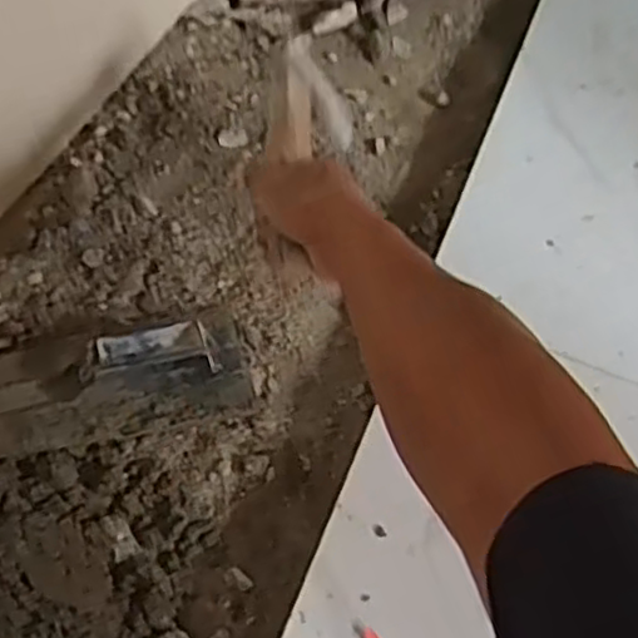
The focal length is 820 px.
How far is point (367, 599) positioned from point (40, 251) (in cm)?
43.8

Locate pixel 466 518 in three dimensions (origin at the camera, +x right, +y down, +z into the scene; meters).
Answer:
(0.061, 0.082, 0.337)

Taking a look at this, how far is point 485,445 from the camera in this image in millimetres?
331

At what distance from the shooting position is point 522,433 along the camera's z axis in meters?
0.320

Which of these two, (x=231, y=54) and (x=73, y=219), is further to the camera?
(x=231, y=54)

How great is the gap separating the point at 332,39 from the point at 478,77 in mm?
172

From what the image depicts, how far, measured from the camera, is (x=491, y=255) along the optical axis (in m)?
0.783

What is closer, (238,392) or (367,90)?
(238,392)

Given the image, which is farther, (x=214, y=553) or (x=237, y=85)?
(x=237, y=85)

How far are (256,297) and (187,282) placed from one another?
6.7cm

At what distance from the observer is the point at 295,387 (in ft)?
2.403

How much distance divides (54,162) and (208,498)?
1.266 ft

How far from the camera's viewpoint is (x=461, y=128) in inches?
35.62

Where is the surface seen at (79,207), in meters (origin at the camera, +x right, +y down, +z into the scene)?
(-0.232, -0.108, 0.797)

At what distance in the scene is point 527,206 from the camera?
813mm

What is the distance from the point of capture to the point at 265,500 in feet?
2.215

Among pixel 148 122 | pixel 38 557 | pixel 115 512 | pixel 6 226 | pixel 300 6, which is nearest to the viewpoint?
pixel 38 557

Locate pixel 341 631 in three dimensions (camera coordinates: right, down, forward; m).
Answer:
(0.016, 0.227, 0.588)

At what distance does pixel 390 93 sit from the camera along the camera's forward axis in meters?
0.948

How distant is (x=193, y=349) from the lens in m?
0.689

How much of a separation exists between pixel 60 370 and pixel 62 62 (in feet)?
0.996

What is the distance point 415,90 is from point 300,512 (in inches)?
20.31

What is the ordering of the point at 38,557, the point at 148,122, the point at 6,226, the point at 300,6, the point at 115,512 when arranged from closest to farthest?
the point at 38,557 < the point at 115,512 < the point at 6,226 < the point at 148,122 < the point at 300,6
